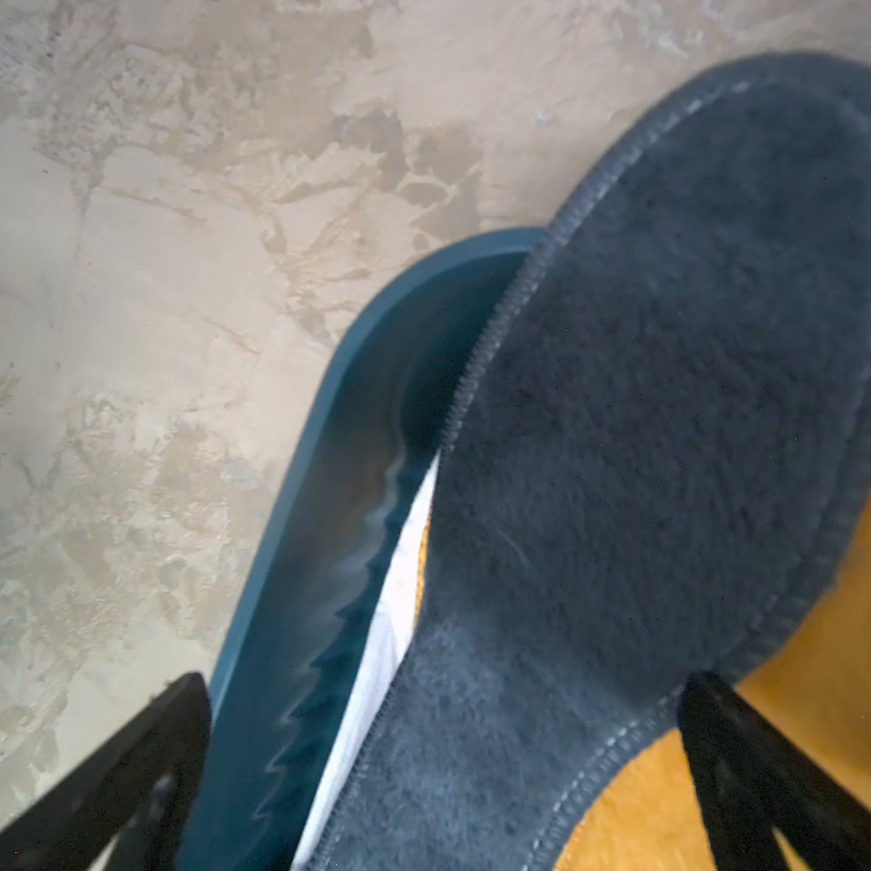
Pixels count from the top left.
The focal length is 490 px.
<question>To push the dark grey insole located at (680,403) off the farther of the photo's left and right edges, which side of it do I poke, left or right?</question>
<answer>right</answer>
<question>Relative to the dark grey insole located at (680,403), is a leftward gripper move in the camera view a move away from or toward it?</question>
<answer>away from</answer>
